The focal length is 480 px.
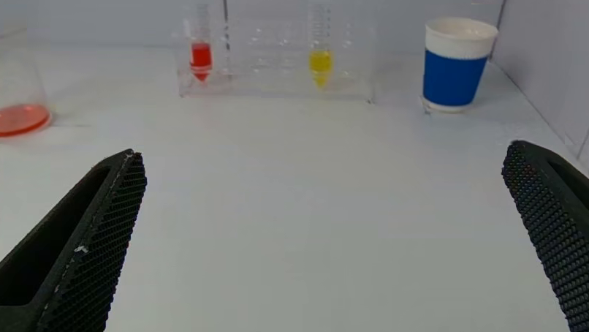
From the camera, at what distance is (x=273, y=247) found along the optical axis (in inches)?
14.25

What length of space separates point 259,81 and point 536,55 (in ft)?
1.101

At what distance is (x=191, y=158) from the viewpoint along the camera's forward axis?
18.37 inches

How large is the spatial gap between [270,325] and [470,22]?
434 millimetres

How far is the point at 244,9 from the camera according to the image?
705 millimetres

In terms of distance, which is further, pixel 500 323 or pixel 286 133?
pixel 286 133

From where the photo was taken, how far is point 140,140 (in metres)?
0.496

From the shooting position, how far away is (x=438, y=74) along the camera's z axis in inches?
21.22

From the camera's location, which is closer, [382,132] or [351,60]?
[382,132]

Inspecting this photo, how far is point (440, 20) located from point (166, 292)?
0.434m

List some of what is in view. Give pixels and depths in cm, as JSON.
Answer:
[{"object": "red tube", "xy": [199, 53], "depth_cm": 57.7}, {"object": "yellow tube", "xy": [319, 57], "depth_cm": 56.7}]

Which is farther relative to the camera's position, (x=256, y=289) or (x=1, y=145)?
(x=1, y=145)

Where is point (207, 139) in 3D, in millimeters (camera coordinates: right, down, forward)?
(-92, -28, 500)

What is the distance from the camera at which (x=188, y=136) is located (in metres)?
0.503

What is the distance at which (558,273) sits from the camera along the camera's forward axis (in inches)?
3.94

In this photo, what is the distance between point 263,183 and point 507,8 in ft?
1.528

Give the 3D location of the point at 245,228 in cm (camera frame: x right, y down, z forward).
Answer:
(-4.0, 5.0, 38.0)

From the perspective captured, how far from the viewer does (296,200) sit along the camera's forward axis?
0.411 metres
